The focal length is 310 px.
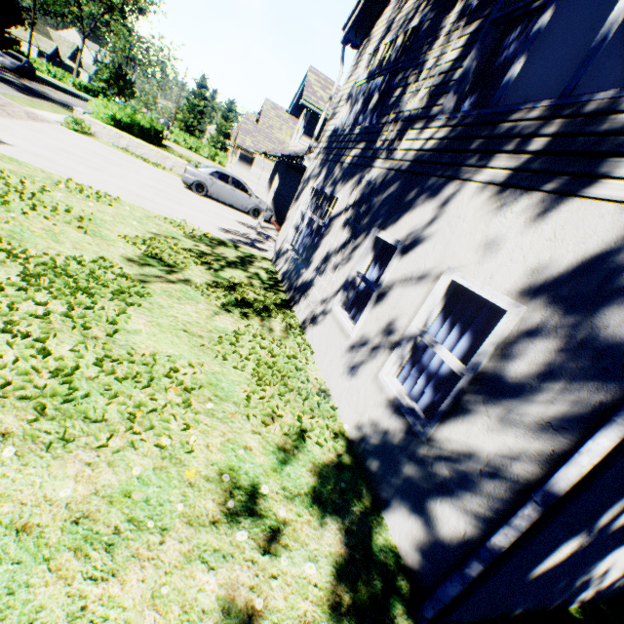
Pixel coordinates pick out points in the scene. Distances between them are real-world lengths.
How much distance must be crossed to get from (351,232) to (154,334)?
12.7 feet

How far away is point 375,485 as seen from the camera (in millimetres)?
3590

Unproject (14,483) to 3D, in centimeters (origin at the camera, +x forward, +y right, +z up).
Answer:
(219, -209, -120)

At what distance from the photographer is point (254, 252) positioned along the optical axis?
35.7 feet

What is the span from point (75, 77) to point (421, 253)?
262 feet

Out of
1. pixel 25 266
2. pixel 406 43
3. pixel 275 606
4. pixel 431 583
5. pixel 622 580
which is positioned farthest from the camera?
pixel 406 43

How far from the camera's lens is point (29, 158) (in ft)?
28.8

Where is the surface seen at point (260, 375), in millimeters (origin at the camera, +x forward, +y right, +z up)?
(4531, -743, -927)

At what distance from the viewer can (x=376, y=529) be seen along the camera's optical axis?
10.4 ft

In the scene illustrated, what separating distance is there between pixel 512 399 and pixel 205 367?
3.51 meters

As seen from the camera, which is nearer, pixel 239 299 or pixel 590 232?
pixel 590 232

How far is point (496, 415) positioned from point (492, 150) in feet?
9.38

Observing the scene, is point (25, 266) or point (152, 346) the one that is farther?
point (25, 266)

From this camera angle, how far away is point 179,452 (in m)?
2.96

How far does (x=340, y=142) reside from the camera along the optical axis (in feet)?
26.4

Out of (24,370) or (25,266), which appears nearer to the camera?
(24,370)

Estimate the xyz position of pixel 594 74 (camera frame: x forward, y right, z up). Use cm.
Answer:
(589, 533, 448)

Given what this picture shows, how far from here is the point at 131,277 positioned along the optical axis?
539cm

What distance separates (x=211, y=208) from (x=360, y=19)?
8.88 meters

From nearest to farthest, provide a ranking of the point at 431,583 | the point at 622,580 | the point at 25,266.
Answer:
the point at 431,583, the point at 622,580, the point at 25,266

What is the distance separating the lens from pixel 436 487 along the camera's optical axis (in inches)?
115

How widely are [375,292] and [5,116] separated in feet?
54.1

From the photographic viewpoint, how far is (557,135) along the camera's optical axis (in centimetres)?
287
